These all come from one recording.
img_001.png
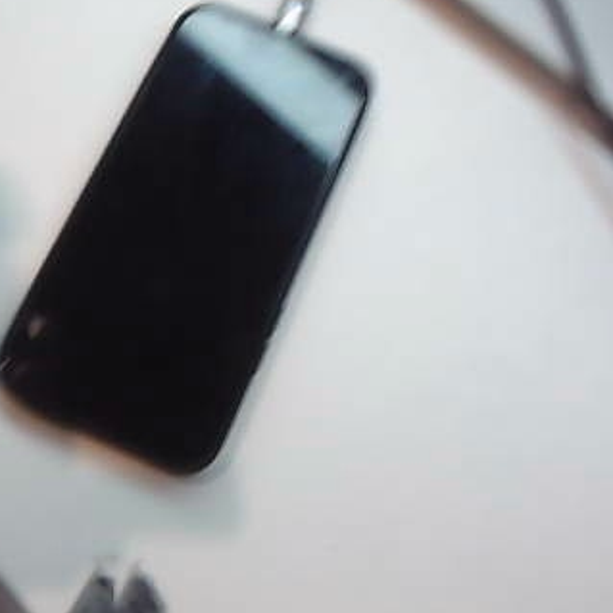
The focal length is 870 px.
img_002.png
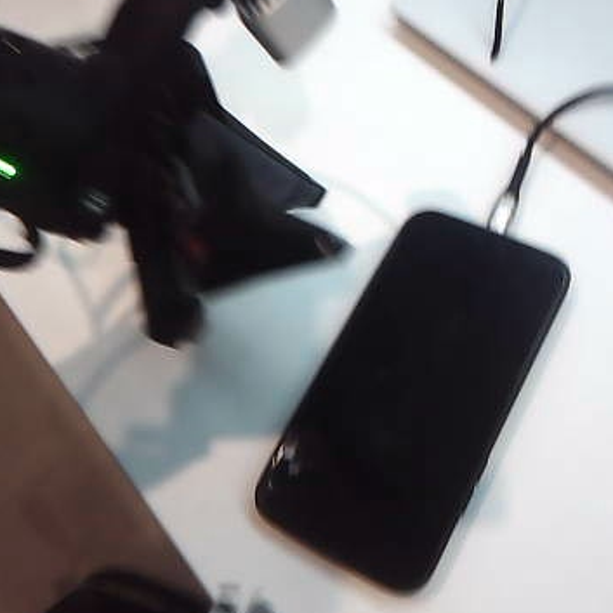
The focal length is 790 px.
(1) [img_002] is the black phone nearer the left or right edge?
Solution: right
